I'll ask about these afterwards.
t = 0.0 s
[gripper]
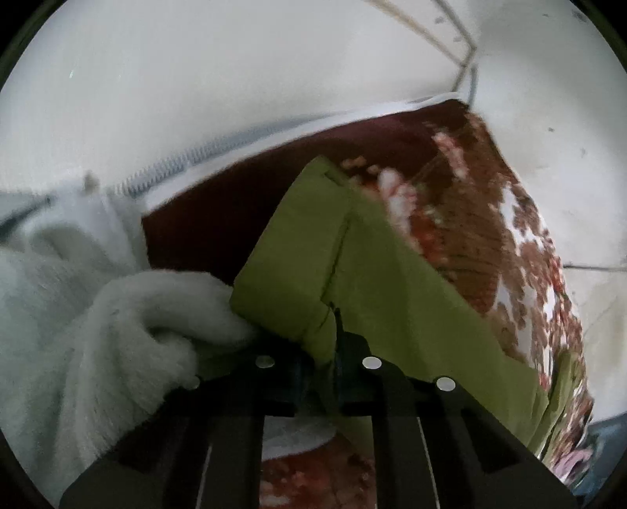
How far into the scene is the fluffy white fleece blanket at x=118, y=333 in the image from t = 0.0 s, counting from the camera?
0.056 meters
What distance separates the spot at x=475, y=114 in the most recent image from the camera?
0.518 meters
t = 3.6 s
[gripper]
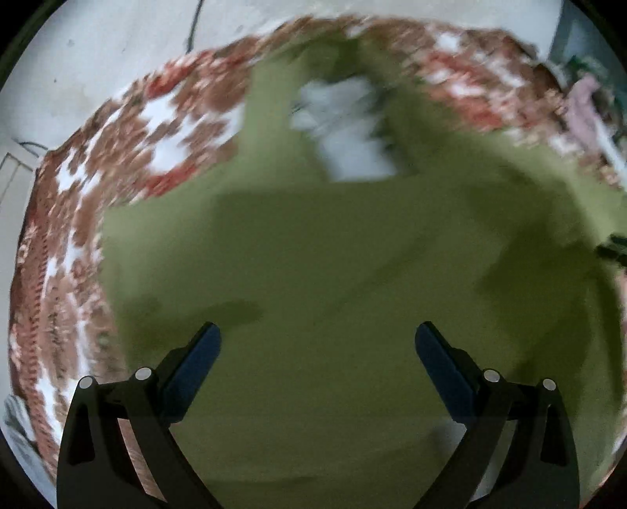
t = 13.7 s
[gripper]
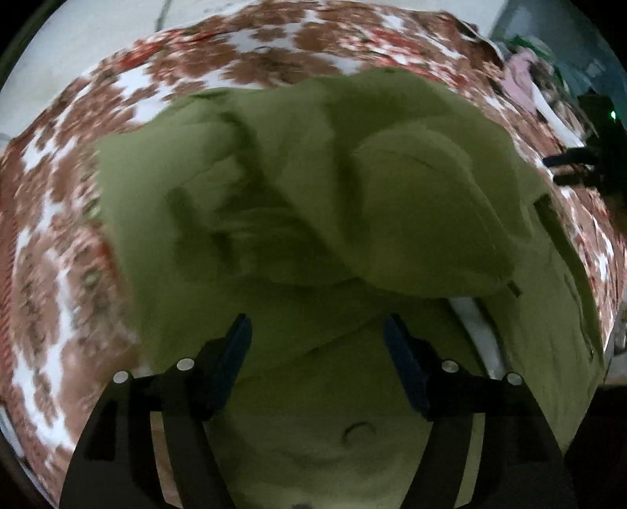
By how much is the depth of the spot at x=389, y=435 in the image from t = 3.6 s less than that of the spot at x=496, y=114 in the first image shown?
0.343 meters
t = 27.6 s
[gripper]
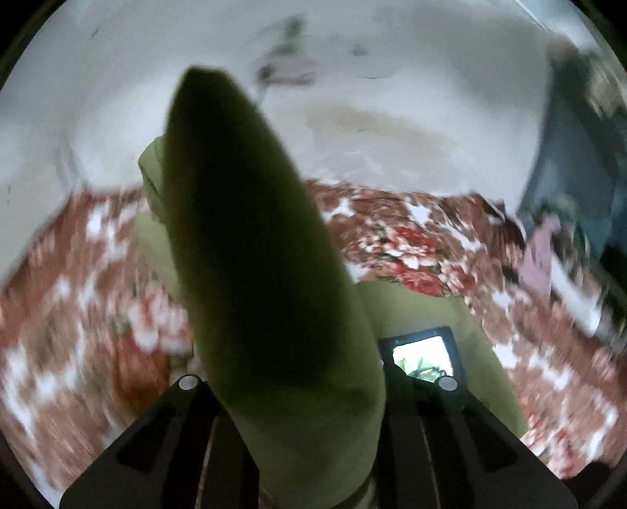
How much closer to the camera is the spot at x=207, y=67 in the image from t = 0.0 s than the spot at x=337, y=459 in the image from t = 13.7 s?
0.023 meters
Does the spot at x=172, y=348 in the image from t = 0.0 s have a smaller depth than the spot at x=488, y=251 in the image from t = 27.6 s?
yes
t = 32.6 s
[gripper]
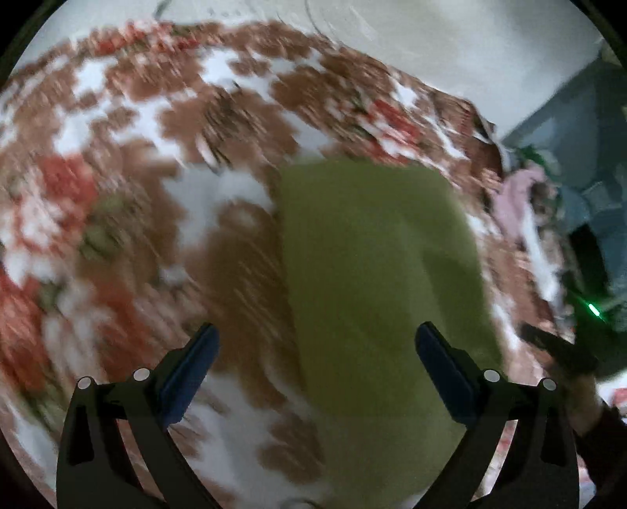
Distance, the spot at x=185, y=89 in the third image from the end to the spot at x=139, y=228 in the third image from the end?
0.286 meters
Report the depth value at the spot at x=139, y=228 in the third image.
0.193 meters
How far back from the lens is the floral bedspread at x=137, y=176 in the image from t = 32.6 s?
0.208 meters
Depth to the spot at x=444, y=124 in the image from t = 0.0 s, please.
0.427 meters
